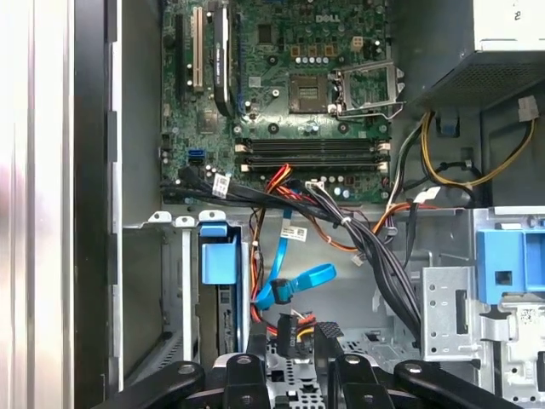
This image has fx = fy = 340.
Q1. Need the camera-distance difference: the spot at (43, 100) minus the spot at (370, 369).
A. 20.0 centimeters B. 9.6 centimeters C. 2.2 centimeters D. 4.6 centimeters
A1. B.

Q2. What depth does the camera see the spot at (307, 371) at?
A. 63.2 centimeters B. 138.8 centimeters C. 28.8 centimeters D. 13.1 centimeters
A2. C.

Q3. distance camera the spot at (467, 386)
A. 20.2 centimeters B. 41.9 centimeters C. 86.8 centimeters D. 9.8 centimeters
A3. D.

Q4. What's the camera's distance to the spot at (366, 293)?
A. 68.2 centimeters B. 20.8 centimeters C. 37.7 centimeters D. 123.6 centimeters
A4. C.

Q5. What distance separates the spot at (370, 369) from the spot at (366, 293)?
A. 28.2 centimeters B. 13.5 centimeters
A5. A.

Q6. What distance is the spot at (296, 155) from the camera at?
A. 35.7 centimeters B. 19.4 centimeters
A6. A.

Q7. Is the spot at (399, 261) less than 20 centimeters out from the lens?
A. Yes B. No
A7. B.

